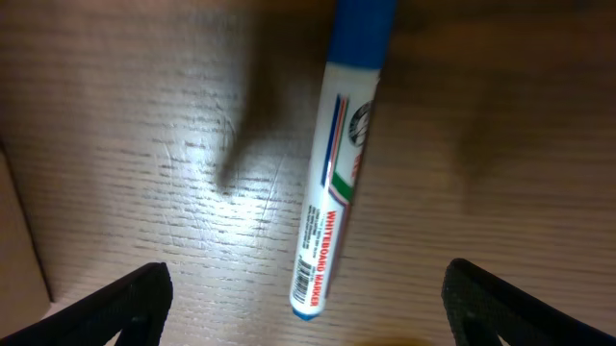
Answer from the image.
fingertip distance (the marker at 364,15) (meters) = 0.08
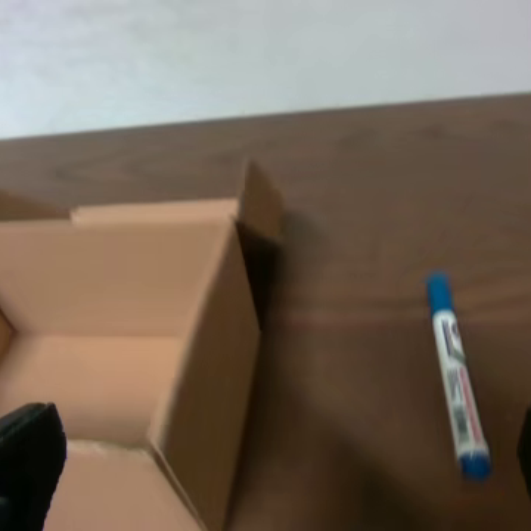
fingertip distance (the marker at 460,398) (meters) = 0.19
